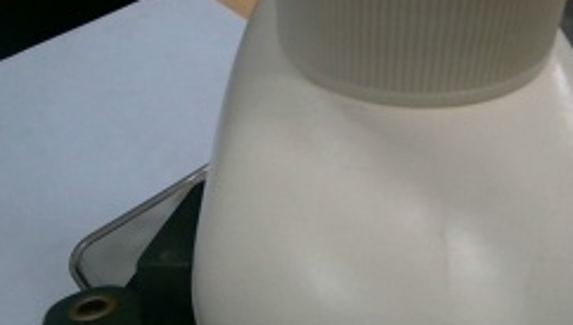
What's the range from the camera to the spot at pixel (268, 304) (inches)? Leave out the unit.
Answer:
2.4
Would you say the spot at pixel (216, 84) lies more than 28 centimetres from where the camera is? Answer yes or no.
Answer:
yes
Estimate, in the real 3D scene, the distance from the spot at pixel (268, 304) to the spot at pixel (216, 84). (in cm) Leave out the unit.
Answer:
32.2
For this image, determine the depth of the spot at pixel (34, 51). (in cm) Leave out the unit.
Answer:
41.3
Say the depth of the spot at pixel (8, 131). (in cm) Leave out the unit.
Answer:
35.4
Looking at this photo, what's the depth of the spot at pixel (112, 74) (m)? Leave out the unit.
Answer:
0.386
